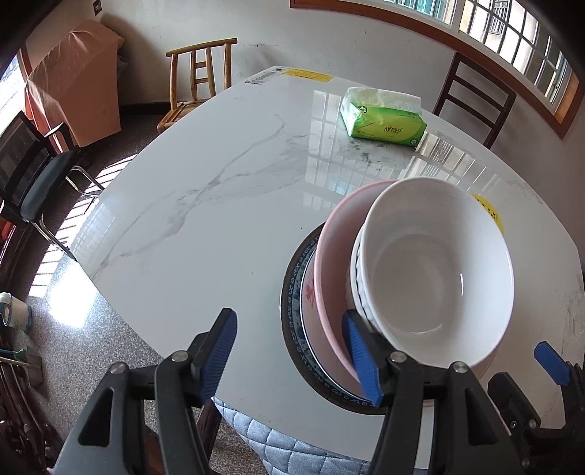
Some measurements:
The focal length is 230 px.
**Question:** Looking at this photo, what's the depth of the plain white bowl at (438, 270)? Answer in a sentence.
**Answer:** The plain white bowl at (438, 270) sits 14.2cm from the camera.

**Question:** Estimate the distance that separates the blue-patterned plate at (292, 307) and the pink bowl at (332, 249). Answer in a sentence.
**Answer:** Measured in 3D, the distance from the blue-patterned plate at (292, 307) to the pink bowl at (332, 249) is 7.5cm.

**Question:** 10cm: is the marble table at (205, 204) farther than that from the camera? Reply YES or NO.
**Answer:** YES.

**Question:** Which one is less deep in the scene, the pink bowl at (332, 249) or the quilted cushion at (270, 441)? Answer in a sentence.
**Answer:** Between the pink bowl at (332, 249) and the quilted cushion at (270, 441), the one closer to the camera is the pink bowl.

